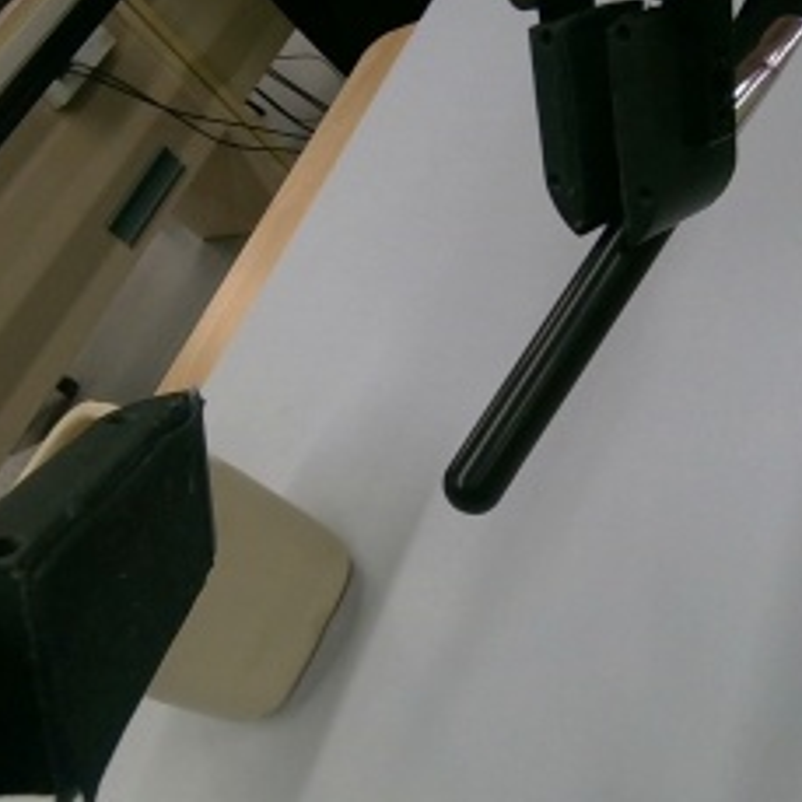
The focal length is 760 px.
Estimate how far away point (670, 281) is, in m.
0.304
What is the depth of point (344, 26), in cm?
144.9
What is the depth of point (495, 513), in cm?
29.1
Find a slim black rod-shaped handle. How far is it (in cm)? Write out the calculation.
Position in the image: (492, 457)
Edges: (526, 346), (576, 379)
Apparent size = sqrt((576 - 526)^2 + (379 - 346)^2) = 60 px
True size ≈ 1.2 cm
Depth = focal length * true size / apparent size = 760 * 1.2 / 60 = 15.2 cm
